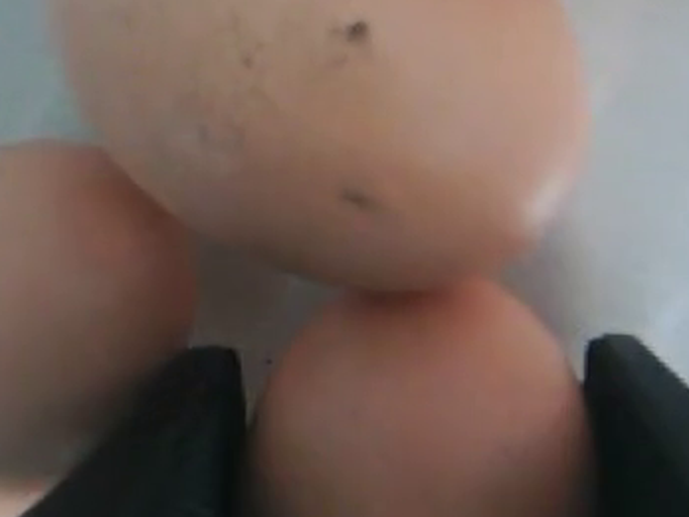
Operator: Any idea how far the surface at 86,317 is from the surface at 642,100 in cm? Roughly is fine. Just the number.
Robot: 7
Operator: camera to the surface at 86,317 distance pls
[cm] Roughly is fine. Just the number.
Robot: 11
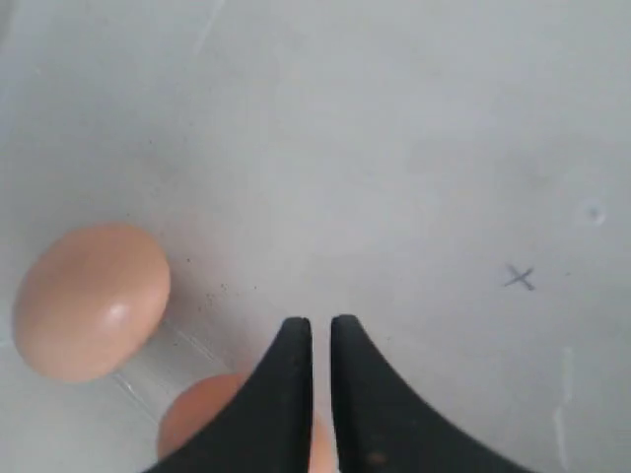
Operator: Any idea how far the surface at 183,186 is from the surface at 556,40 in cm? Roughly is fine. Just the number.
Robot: 13
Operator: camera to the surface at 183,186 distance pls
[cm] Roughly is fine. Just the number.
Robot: 17
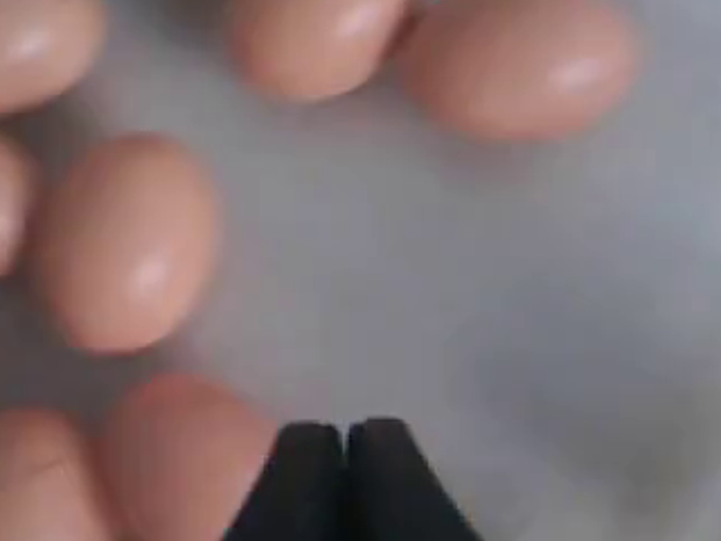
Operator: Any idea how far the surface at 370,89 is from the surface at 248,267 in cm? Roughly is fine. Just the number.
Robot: 6
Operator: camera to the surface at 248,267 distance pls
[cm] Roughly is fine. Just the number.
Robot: 30
